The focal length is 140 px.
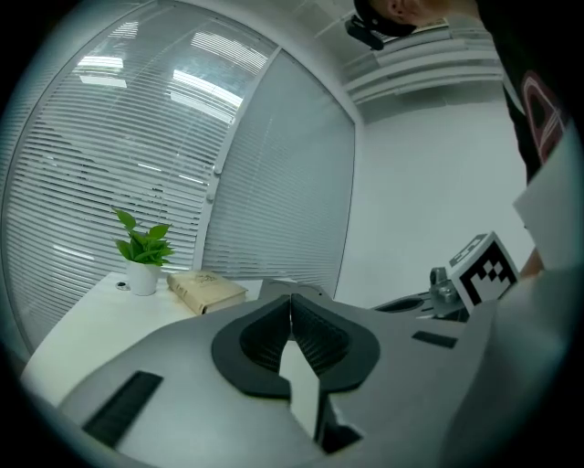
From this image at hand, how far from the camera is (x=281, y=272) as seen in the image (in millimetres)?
736

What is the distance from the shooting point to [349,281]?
1124 mm

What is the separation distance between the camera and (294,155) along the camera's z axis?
0.727 metres

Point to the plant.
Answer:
(141, 247)

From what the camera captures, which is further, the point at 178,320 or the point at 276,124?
the point at 276,124

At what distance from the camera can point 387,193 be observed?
1073 mm

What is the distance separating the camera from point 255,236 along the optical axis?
24.47 inches

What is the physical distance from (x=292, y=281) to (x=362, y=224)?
2.709 feet

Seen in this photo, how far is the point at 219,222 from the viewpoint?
0.510m

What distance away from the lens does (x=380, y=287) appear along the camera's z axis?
979 millimetres

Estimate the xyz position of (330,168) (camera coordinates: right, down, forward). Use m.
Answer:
(0.293, -0.481, 0.961)

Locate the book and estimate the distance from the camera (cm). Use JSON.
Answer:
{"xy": [204, 292], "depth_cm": 30.3}

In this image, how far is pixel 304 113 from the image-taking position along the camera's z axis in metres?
0.749

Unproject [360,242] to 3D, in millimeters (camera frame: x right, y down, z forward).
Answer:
(609, 89, 1138)

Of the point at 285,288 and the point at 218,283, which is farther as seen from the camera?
the point at 285,288

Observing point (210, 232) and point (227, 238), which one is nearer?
point (210, 232)

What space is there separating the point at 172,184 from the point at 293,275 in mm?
734

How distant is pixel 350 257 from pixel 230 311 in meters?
1.234

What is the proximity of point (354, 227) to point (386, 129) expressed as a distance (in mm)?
1208
